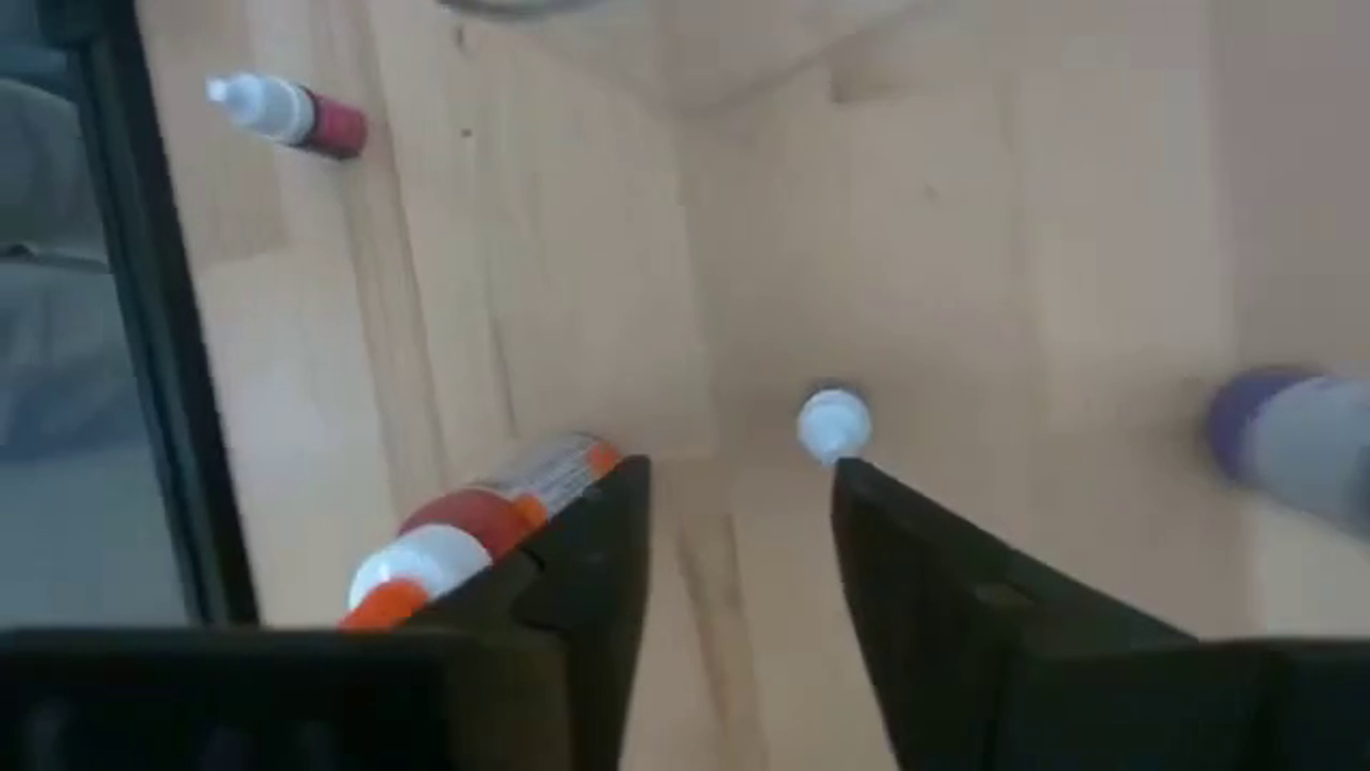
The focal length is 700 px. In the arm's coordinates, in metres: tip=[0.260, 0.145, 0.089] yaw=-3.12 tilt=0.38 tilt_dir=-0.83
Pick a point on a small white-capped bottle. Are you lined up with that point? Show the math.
Small white-capped bottle: at (833, 425)
Where the gripper would land: (801, 425)
Error right in the picture ≈ 0.009 m
Error up in the picture ≈ 0.000 m
Picture right, in the arm's axes = (cos(yaw), sin(yaw)) = (cos(-3.12), sin(-3.12)) = (-1.000, -0.022)
Picture up, in the arm's axes = (-sin(yaw), cos(yaw)) = (0.022, -1.000)
Move = error right · picture right + error up · picture up = 0.009 · (-1.000, -0.022) + 0.000 · (0.022, -1.000) = (-0.009, 0.000) m
New position = tip + move = (0.260, 0.145) + (-0.009, 0.000) = (0.251, 0.145) m
Distance to move = √((-0.009)² + 0.000²) = 0.009 m
Lined up (within 0.02 m)? 0.009 < 0.02, so yes
